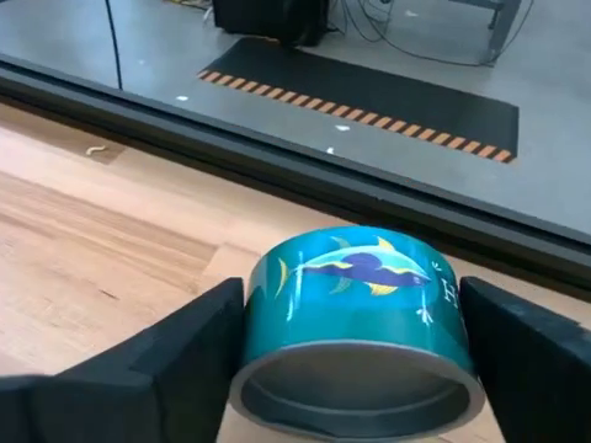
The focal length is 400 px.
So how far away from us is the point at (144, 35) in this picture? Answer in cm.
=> 222.9cm, roughly.
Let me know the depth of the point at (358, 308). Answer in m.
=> It's about 0.081m away.
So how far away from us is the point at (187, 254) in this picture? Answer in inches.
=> That's 6.9in.
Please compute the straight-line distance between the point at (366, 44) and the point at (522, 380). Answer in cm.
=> About 241.2cm, straight-line.
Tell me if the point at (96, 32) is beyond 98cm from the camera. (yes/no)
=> Yes.
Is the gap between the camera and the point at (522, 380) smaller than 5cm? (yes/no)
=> No.
